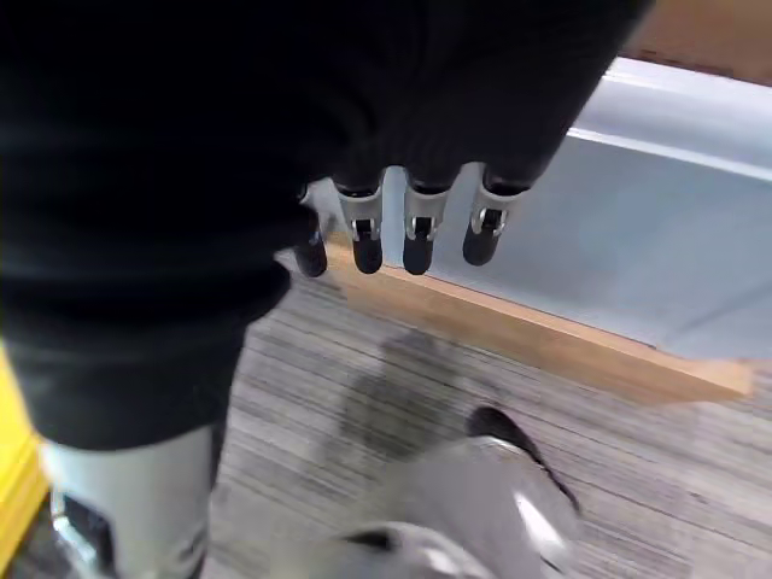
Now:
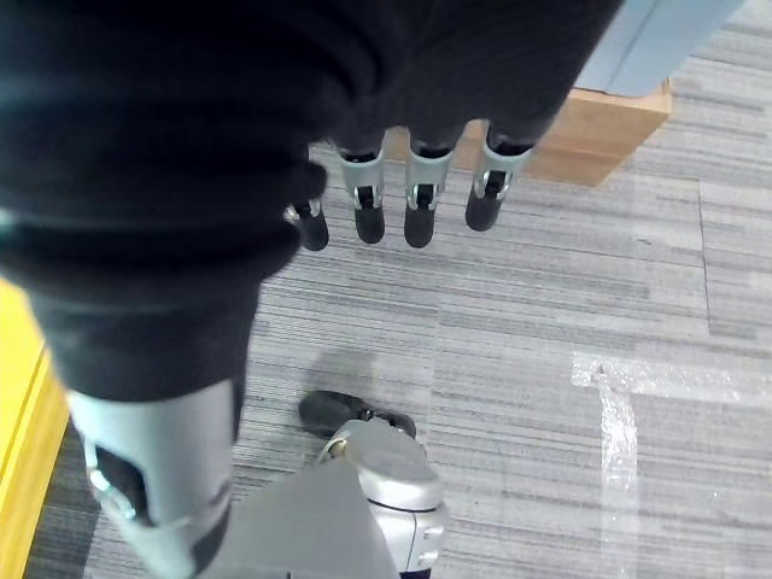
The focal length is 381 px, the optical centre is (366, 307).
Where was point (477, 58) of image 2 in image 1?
on the gripper
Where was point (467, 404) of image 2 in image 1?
out of view
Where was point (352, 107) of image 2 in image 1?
on the gripper
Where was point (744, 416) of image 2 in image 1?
out of view
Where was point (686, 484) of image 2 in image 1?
out of view
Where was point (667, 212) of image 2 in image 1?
[737, 463]
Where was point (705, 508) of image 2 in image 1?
out of view
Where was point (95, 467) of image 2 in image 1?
on the gripper
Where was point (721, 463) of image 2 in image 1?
out of view
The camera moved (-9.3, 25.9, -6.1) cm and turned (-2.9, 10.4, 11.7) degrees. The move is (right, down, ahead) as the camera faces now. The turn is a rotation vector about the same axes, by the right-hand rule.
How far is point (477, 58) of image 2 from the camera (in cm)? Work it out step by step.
Match in image 1: it moves with the camera, so can't triangulate
Estimated depth ≈ 7.7 cm
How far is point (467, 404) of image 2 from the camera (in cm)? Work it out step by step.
Match in image 1: out of view, so can't triangulate
Estimated depth ≈ 59.0 cm
